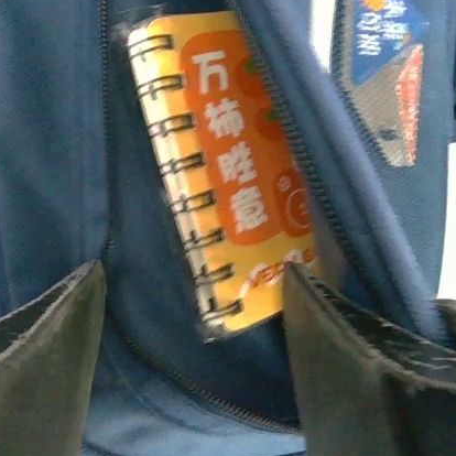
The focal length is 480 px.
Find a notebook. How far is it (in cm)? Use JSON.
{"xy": [235, 186], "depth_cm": 13.0}
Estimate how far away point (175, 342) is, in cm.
13.6
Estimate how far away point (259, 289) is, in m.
0.133
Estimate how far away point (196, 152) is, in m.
0.125
